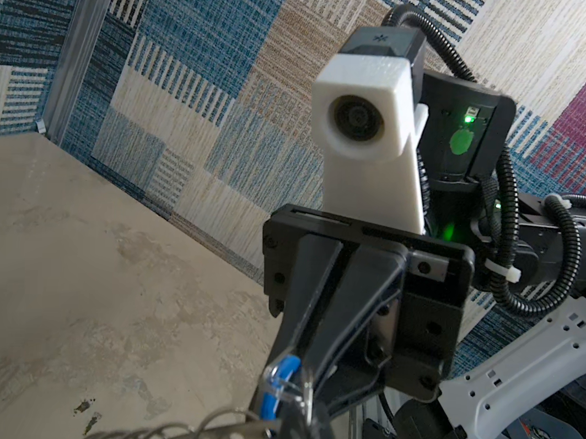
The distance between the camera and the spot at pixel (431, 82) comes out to 8.0 inches.
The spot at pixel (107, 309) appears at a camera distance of 19.0 inches.
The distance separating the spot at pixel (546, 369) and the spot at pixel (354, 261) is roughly 14.1 inches.
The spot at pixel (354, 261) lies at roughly 6.1 inches from the camera.
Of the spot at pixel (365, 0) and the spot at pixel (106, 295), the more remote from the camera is the spot at pixel (365, 0).
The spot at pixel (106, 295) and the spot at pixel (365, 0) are 22.4 inches apart.
